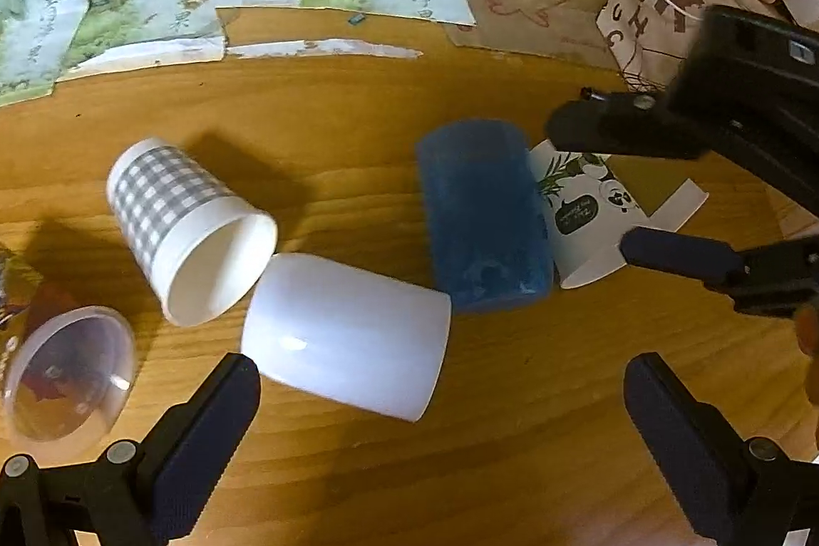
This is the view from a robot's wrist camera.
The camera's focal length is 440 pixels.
Operator: How much jaw opening does the blue cup at column 484, row 215 require?
Robot: 2.6 inches
Operator: How long is the blue cup at column 484, row 215, measured along its longest visible side?
Robot: 4.2 inches
Operator: What distance is there between the printed bag at column 658, row 19 and the plain white cup at column 346, row 334?
Robot: 14.6 inches
Operator: Quick one: depth of the grey checked cup at column 188, row 229?
Robot: 6.5 inches
Operator: What's the as-the-crow-flies distance from the wooden table at column 366, row 504 to the blue cup at column 484, row 215?
Robot: 6.6 inches
